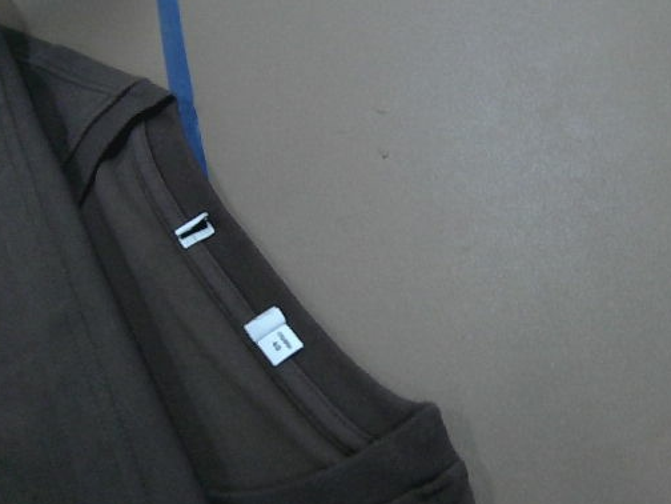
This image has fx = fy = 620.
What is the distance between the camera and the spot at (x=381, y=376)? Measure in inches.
8.0
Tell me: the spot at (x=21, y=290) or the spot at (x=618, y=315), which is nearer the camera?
spot at (x=618, y=315)
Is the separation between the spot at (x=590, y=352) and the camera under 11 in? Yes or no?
yes
